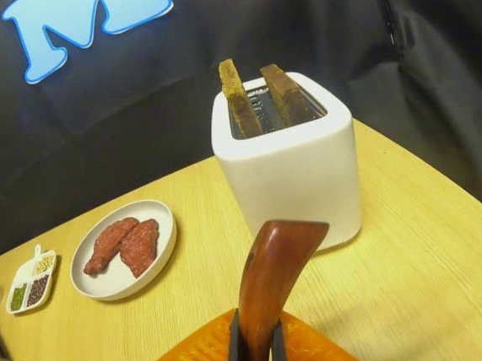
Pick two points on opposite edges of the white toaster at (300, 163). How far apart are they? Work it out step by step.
Physical span ≈ 10.7 cm
Edges: (229, 184), (356, 147)
Span in pixels = √((356 - 229)² + (184 - 147)²) = 132 px
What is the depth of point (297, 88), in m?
0.198
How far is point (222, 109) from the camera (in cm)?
26.4
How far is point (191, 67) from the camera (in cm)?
50.4
